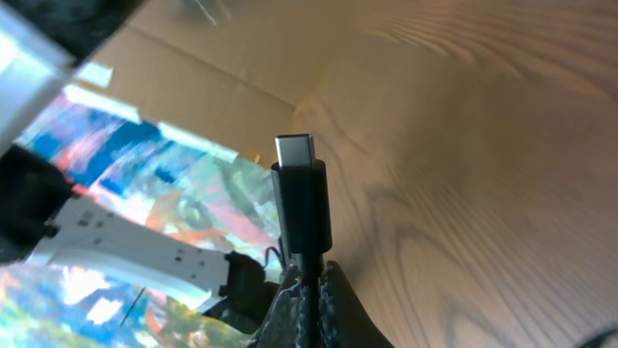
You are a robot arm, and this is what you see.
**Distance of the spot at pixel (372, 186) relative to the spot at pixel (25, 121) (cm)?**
about 40.0 centimeters

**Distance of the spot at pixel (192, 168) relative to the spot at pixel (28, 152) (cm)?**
about 67.3 centimeters

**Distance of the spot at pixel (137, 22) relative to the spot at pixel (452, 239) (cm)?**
about 81.4 centimeters

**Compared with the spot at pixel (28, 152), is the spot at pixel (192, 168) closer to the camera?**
nope

